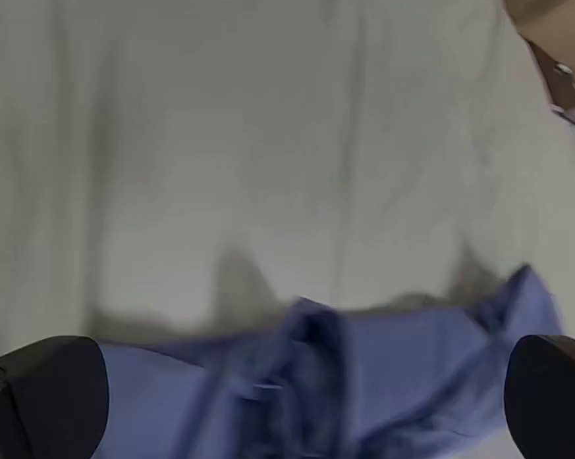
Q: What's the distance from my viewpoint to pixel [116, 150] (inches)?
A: 8.0 in
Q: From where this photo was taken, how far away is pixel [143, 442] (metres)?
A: 0.171 m
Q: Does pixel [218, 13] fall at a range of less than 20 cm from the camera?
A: no
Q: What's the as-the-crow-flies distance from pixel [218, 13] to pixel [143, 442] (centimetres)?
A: 28.3 cm
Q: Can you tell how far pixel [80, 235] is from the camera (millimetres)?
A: 188 mm
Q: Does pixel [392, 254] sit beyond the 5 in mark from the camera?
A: yes
